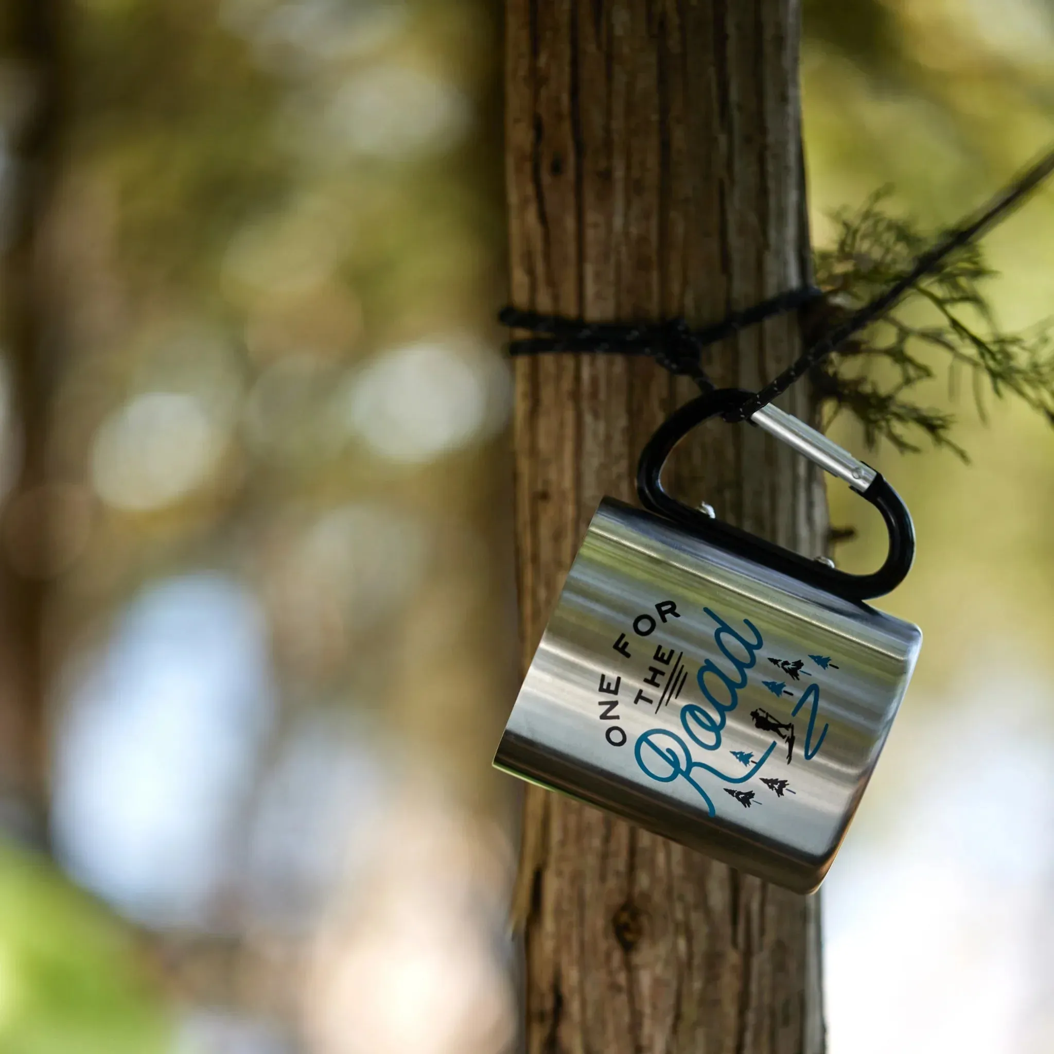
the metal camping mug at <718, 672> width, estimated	8.5 centimeters
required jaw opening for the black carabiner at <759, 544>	4.2 centimeters
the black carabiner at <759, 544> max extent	7.2 centimeters
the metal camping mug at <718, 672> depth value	34.4 centimeters
